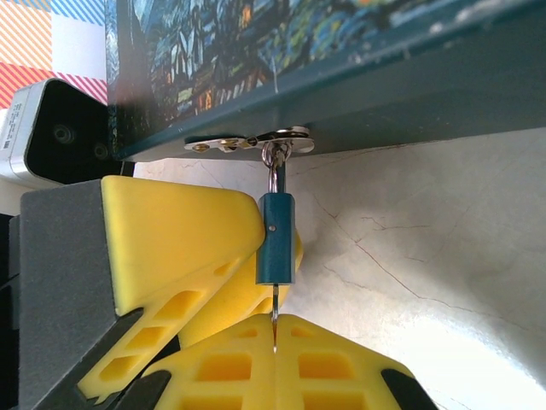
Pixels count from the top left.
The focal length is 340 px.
is the spot at (x=487, y=126) nearer to camera compared to the spot located at (x=341, y=51) No
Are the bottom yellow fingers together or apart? They are together, pinching a thin metal rod.
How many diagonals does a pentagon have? Five diagonals
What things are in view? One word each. Gripper, box, cylinder, rod, stripes
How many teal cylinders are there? Just one
